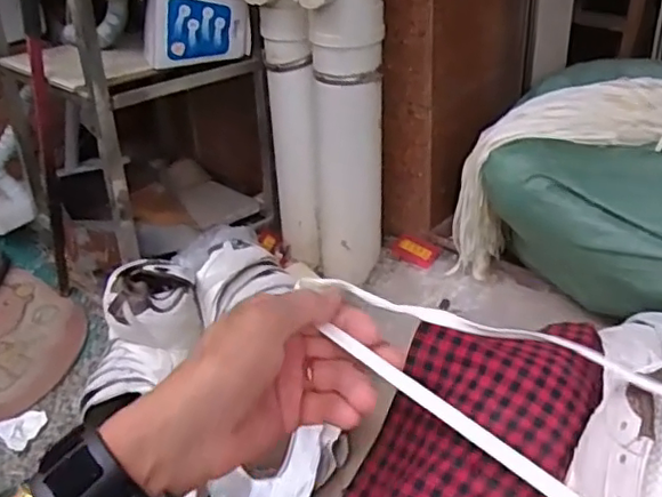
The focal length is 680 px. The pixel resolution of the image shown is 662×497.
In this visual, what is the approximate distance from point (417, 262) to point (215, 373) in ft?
2.995

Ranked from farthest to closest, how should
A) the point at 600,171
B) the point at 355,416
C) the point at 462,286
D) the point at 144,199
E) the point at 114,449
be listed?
1. the point at 144,199
2. the point at 462,286
3. the point at 600,171
4. the point at 355,416
5. the point at 114,449

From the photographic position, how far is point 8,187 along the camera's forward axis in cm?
140.3

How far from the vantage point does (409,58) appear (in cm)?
107.4

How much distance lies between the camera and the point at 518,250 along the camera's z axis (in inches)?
42.48

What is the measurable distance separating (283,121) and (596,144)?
514mm

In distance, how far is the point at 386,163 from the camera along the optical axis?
117.9 cm

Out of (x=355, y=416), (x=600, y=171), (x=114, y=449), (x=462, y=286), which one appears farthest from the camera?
(x=462, y=286)

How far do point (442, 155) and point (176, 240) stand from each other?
0.496 meters

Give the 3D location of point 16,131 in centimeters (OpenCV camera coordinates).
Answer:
(-63.9, -23.8, 135.5)

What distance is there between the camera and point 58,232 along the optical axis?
125.3cm

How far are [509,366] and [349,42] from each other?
0.709 m

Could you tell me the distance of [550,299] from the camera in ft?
3.618

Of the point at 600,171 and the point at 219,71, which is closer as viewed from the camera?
the point at 600,171

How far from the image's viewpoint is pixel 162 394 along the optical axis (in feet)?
1.073

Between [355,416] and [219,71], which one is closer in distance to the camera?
[355,416]

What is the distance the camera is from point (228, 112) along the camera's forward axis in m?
1.460

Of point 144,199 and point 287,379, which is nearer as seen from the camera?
point 287,379

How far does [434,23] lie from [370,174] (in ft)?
0.867

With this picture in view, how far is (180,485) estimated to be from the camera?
32.8 cm

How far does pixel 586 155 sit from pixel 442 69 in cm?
28.8

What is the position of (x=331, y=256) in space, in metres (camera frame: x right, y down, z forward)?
(0.001, 0.013, 1.232)

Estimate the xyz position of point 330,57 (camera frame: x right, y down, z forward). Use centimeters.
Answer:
(-0.1, -28.8, 100.3)
